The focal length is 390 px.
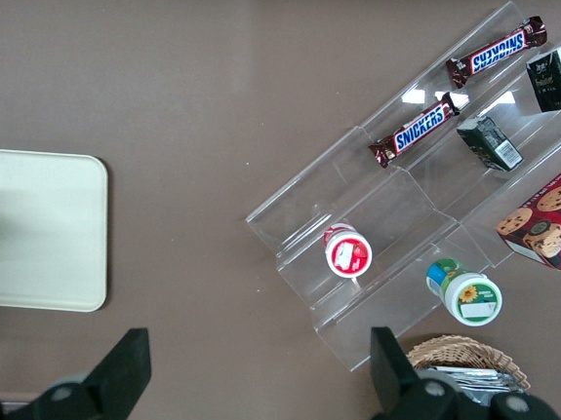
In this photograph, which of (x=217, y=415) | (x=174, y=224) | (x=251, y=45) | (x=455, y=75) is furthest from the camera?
(x=217, y=415)

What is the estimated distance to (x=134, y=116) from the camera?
23.77 inches

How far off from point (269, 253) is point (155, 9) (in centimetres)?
41.1

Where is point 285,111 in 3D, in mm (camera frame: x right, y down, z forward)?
(8, -151, 589)

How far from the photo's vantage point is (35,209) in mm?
636

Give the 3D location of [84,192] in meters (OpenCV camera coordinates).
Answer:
(-0.312, -0.028, 0.624)

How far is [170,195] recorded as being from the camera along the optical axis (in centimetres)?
61.9

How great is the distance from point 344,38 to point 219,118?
22.4 centimetres

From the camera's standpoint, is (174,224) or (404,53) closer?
(404,53)

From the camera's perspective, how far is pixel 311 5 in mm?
562

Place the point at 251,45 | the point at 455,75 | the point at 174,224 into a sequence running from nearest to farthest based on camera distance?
the point at 455,75 < the point at 251,45 < the point at 174,224

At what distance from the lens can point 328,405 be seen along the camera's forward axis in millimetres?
661

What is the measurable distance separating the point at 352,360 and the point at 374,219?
20.8 centimetres

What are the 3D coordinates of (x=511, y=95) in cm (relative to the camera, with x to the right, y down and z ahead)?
(33.7, -16.7, 55.7)

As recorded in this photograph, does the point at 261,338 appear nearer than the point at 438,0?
No

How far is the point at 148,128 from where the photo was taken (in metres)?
0.604

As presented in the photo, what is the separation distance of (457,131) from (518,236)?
0.606 ft

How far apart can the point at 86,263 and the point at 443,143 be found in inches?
23.43

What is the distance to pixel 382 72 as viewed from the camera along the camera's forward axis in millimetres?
573

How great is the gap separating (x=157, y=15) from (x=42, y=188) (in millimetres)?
328

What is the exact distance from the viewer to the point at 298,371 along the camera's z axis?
2.148ft

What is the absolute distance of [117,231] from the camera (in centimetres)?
63.3

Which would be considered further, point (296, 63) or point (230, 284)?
point (230, 284)
